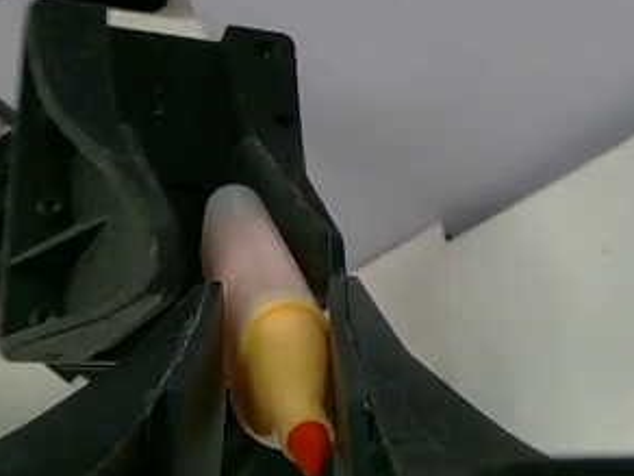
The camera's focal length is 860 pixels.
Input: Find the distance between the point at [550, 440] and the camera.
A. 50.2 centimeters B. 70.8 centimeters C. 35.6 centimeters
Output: A
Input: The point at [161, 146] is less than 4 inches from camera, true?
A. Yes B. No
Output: B
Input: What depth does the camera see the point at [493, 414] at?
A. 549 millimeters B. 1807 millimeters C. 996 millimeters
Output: A
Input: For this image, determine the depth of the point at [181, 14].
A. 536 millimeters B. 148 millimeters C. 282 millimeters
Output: C
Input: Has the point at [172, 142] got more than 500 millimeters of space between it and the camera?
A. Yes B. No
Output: B
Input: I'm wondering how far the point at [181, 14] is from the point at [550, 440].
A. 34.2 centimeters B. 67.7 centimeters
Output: A
